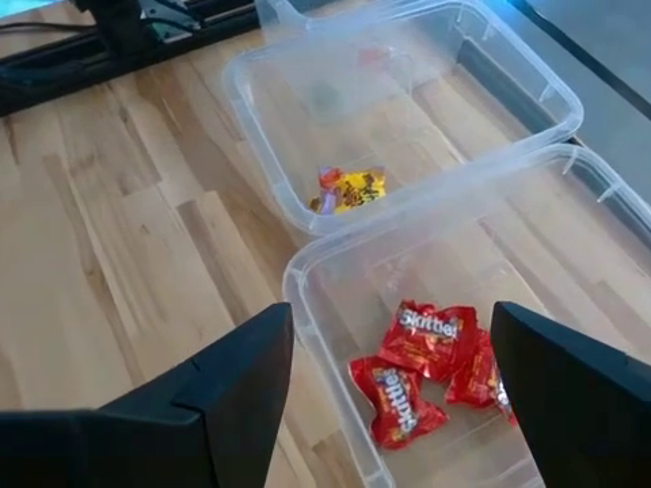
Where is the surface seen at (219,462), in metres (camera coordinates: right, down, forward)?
(-0.015, 0.031, 0.063)

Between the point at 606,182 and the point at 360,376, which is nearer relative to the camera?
the point at 606,182

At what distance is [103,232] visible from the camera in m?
0.47

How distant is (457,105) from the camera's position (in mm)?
547

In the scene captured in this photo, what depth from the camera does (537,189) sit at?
484mm

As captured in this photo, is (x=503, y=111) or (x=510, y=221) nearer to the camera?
(x=510, y=221)

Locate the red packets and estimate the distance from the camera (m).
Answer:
[419,363], 0.381 m

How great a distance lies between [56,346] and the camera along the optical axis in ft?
1.36

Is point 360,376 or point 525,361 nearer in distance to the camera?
point 525,361

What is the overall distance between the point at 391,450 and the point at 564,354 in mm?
325

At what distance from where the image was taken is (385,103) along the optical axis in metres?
0.55

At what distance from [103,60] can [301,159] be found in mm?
291

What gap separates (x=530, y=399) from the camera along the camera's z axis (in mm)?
84

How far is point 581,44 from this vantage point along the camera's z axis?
192.4cm

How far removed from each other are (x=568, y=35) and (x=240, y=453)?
2417 millimetres

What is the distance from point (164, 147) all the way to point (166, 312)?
20.7cm

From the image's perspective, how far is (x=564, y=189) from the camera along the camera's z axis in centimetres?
48.4

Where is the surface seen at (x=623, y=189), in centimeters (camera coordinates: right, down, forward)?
(21.6, -4.0, 30.3)
